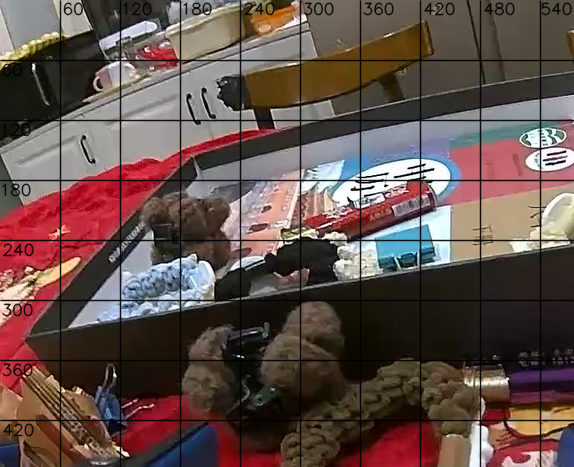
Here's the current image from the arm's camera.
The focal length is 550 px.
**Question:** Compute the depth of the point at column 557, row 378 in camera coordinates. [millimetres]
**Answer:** 155 mm

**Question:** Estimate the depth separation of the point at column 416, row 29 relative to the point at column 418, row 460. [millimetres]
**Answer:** 859 mm

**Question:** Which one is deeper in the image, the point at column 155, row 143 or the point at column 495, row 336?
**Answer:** The point at column 155, row 143

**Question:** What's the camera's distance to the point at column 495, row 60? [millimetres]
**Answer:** 1319 mm

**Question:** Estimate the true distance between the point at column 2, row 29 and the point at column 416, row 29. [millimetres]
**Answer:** 2045 mm

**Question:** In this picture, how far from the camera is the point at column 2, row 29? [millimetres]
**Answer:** 2191 mm

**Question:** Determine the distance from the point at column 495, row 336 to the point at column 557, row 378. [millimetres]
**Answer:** 27 mm

